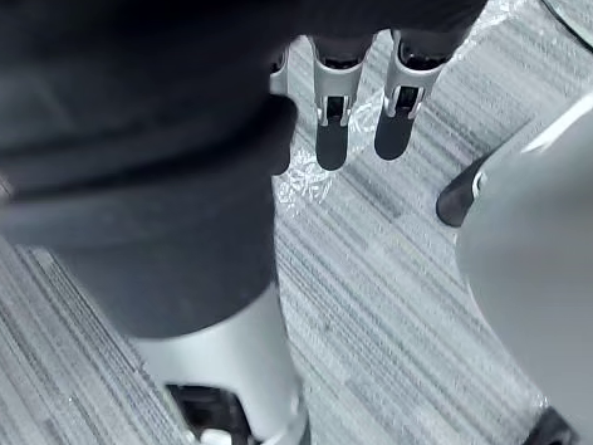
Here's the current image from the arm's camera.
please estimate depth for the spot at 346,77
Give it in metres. 0.150 metres
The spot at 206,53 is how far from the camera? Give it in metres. 0.047 metres
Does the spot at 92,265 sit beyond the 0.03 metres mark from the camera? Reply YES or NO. YES
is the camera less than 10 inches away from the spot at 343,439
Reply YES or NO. NO
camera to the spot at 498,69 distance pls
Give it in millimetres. 553 millimetres
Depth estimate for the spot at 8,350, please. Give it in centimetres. 68.1 centimetres
